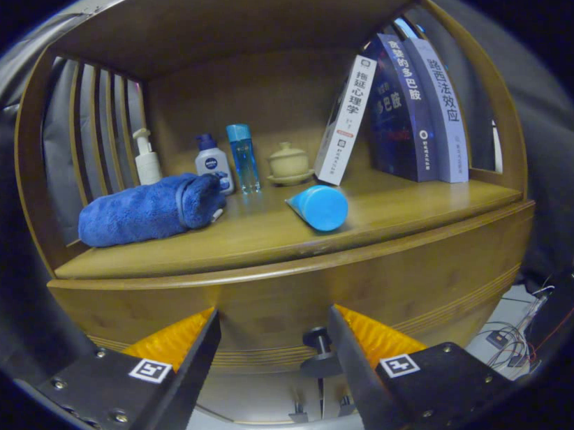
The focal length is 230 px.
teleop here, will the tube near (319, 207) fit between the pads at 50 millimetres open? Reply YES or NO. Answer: YES.
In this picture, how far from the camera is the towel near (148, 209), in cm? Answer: 19.7
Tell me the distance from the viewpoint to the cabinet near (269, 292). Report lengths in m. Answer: 0.136
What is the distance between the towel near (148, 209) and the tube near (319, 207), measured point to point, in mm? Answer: 159
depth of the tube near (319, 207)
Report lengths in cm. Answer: 15.1
